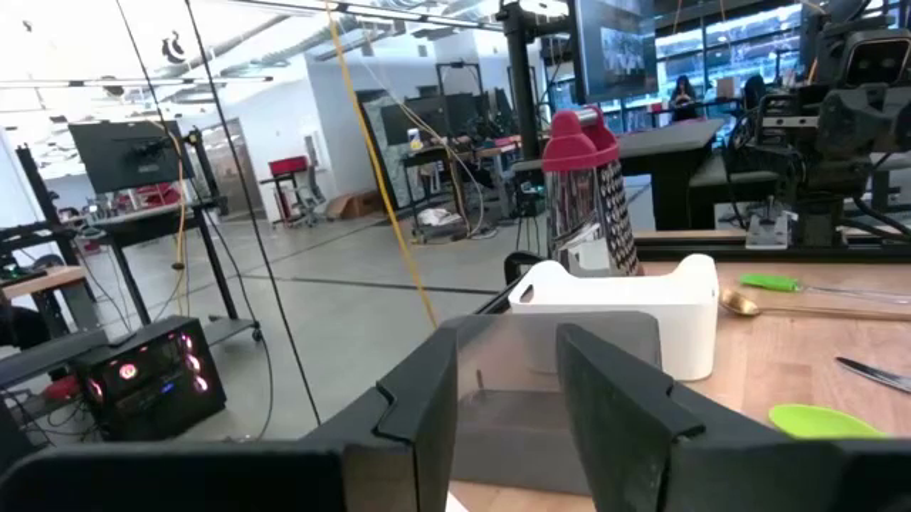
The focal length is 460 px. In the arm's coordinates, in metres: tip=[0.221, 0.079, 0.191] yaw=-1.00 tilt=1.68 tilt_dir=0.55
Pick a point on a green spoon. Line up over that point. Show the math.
Green spoon: pixel (807, 421)
Spot straight below the gripper: below the image
Offset right in the image ~ 0.219 m
Offset up in the image ~ 0.198 m
Image right, in the arm's axes = (cos(yaw), sin(yaw)) = (cos(-1.00), sin(-1.00)) = (0.540, -0.841)
Image up, in the arm's axes = (-sin(yaw), cos(yaw)) = (0.841, 0.540)
Move = offset right * image right + offset up * image up = 0.219 * (0.540, -0.841) + 0.198 * (0.841, 0.540) = (0.285, -0.077) m
Goal = tip + move = (0.221, 0.079) + (0.285, -0.077) = (0.506, 0.002) m
Length of the move = sqrt(0.285**2 + (-0.077)**2) = 0.295 m
Lined up before the move (within 0.02 m)? 0.295 >= 0.02, so no
